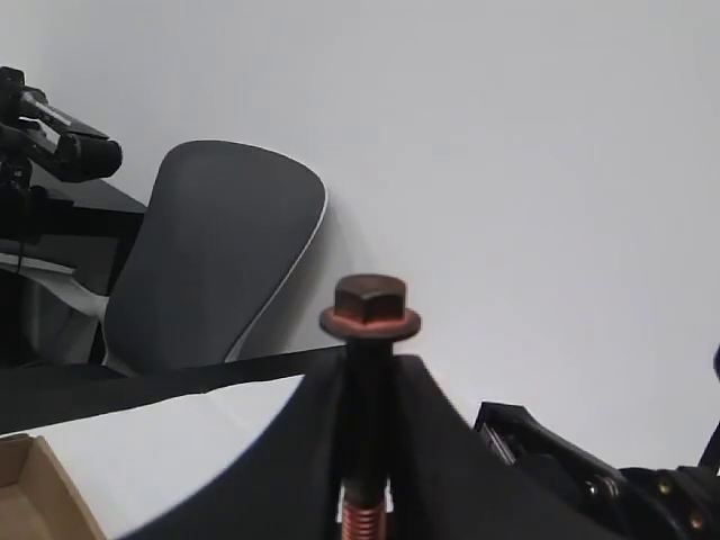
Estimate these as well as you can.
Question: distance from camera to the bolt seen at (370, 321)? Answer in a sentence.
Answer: The distance from the camera to the bolt seen at (370, 321) is 105 millimetres.

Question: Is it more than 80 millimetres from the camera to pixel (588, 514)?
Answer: yes

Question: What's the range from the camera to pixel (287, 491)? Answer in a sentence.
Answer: In this image, the depth of pixel (287, 491) is roughly 68 millimetres.

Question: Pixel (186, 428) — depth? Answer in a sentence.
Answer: Pixel (186, 428) is at a depth of 570 millimetres.

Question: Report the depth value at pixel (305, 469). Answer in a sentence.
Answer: The image puts pixel (305, 469) at a depth of 74 millimetres.

